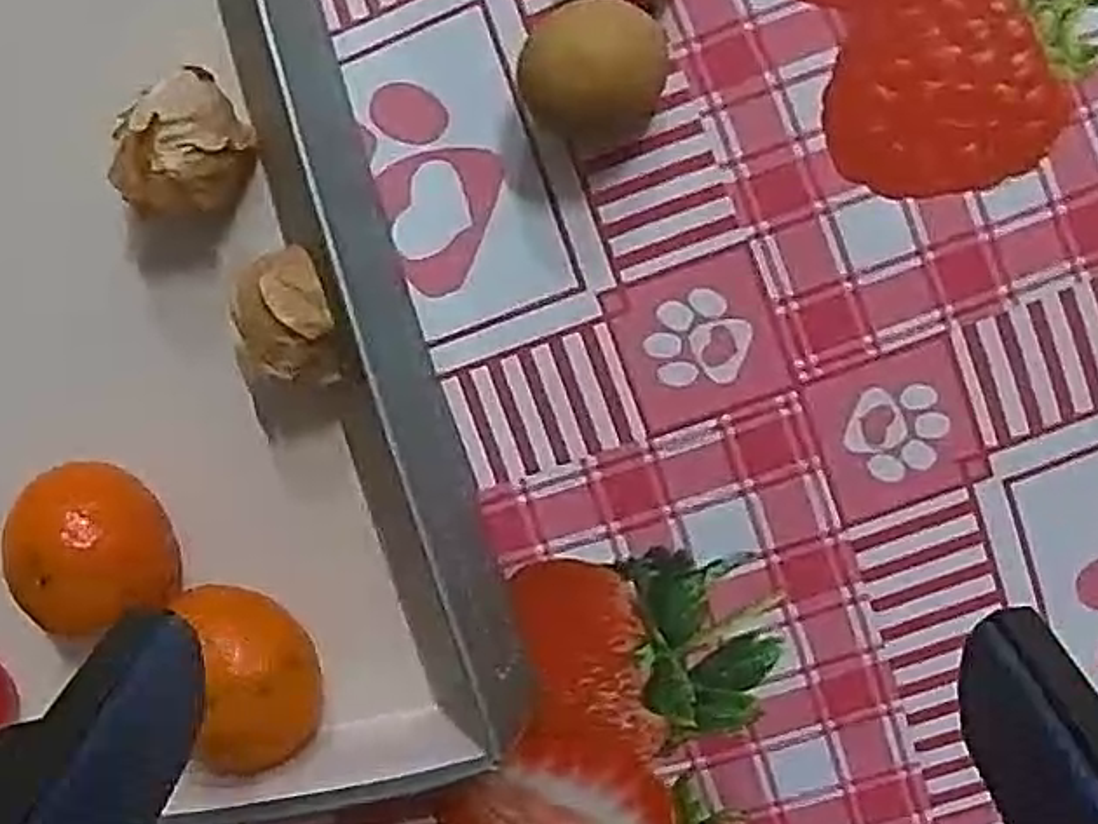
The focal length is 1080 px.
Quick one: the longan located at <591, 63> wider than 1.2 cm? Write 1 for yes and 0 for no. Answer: 1
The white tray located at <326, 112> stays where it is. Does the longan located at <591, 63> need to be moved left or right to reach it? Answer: left
